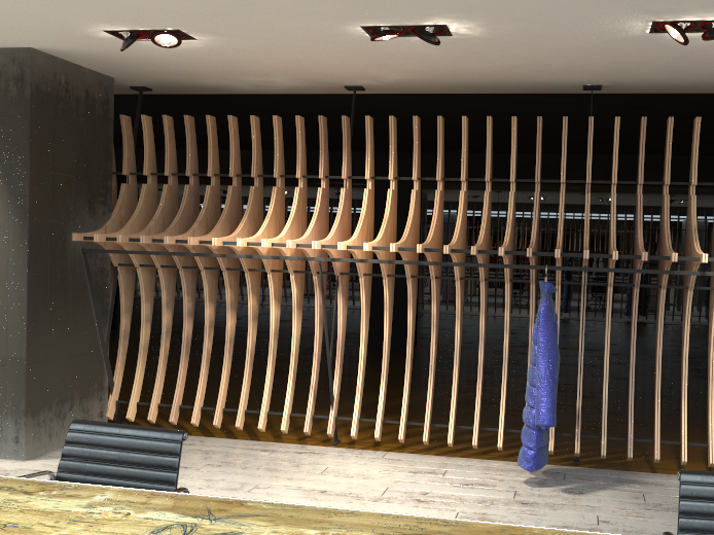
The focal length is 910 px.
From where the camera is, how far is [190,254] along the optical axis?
6.64m

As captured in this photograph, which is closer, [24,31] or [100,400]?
[24,31]

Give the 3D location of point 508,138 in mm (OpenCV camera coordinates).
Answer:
(1882, -1599, 11280)

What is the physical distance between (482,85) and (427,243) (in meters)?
1.44

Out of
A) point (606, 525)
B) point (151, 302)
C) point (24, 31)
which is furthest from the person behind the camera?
point (151, 302)

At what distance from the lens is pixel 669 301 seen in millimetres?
12949

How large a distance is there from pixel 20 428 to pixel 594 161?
902 cm

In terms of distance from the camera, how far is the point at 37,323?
20.8 ft

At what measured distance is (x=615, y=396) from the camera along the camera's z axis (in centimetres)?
972

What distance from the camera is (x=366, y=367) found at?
37.5 feet

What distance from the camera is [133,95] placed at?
8.92 metres

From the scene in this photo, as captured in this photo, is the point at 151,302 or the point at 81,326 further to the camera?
the point at 151,302

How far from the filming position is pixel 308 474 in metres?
6.05

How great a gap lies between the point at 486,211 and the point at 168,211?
255cm

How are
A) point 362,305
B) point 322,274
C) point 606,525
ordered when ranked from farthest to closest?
1. point 362,305
2. point 322,274
3. point 606,525

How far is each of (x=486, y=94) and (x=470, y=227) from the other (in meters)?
5.64

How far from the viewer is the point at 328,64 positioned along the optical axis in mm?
6344

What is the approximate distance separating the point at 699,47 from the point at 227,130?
7132mm

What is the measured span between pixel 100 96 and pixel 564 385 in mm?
6122

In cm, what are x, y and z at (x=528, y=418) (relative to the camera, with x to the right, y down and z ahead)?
(111, 97, 585)

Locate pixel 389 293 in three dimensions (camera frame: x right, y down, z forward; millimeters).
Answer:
(248, 200, 6950)

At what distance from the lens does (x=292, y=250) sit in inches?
274

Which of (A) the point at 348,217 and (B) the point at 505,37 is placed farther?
(A) the point at 348,217
